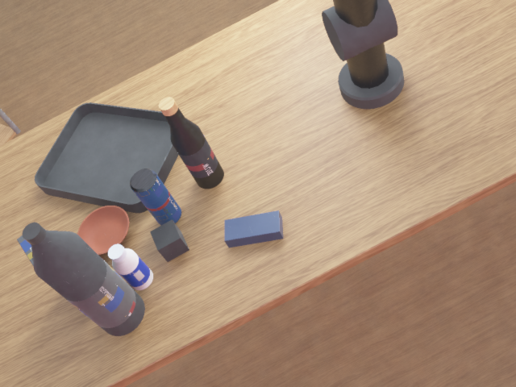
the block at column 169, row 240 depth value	1.23 m.
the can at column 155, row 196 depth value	1.23 m.
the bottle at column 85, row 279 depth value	1.05 m.
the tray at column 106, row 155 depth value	1.46 m.
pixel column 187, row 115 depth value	1.46 m.
